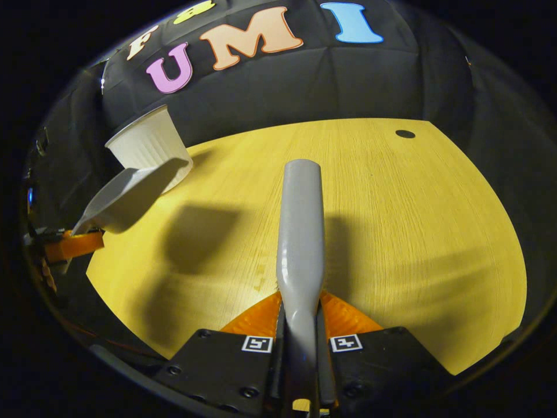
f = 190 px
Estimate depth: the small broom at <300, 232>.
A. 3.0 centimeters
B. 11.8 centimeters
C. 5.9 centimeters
B.
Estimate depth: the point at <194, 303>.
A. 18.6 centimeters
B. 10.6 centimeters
A.
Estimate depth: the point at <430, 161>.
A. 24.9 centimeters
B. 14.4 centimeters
A.
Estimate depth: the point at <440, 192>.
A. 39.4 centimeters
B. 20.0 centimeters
B.
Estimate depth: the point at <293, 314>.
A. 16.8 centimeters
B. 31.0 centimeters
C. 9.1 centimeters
C.
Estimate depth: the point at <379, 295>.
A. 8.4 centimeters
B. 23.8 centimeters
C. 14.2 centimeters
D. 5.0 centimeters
C.
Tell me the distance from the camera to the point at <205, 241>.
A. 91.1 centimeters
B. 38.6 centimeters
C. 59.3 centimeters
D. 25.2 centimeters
D.
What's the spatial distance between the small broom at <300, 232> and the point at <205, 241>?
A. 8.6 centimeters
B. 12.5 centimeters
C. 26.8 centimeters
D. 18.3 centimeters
D.
